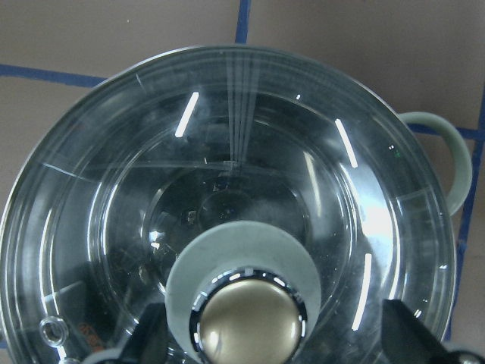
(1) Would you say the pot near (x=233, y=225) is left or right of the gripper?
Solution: left
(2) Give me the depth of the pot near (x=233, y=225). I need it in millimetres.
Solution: 152 millimetres
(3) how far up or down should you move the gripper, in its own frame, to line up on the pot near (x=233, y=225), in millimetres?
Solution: up: 40 millimetres
